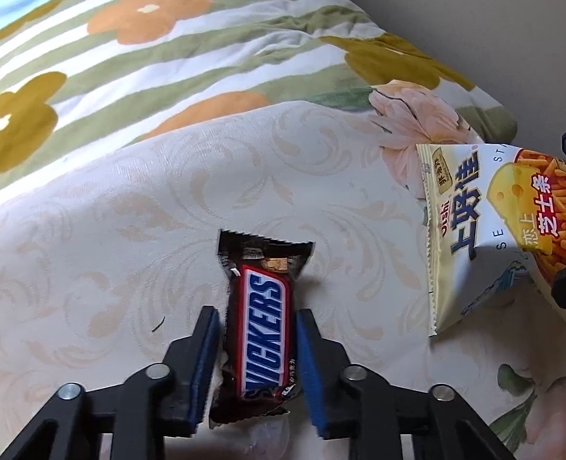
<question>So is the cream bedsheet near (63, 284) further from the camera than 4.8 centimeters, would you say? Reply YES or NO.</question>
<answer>YES</answer>
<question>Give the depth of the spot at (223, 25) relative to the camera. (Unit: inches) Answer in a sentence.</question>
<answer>The estimated depth of the spot at (223, 25) from the camera is 19.4 inches.</answer>
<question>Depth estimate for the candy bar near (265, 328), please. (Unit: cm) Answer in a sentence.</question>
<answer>The range from the camera to the candy bar near (265, 328) is 10.8 centimeters.</answer>
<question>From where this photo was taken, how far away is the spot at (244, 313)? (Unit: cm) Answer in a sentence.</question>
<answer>In this image, the depth of the spot at (244, 313) is roughly 10.9 centimeters.</answer>
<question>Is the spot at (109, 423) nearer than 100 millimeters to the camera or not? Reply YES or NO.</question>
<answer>YES</answer>
